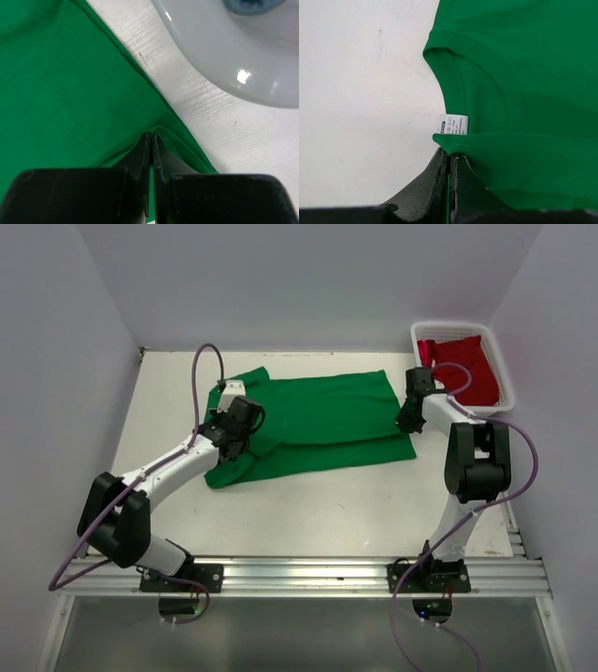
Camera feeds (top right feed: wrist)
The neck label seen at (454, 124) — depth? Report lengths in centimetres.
26.1
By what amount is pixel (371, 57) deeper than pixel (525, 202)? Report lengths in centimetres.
7.6
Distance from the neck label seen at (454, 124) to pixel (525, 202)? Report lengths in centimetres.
9.8
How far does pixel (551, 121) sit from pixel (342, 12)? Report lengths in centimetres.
27.8
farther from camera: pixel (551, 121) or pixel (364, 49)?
pixel (364, 49)
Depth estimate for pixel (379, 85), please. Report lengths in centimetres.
31.2
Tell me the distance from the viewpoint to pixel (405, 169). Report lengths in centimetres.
29.3
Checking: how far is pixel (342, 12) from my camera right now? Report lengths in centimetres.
33.6
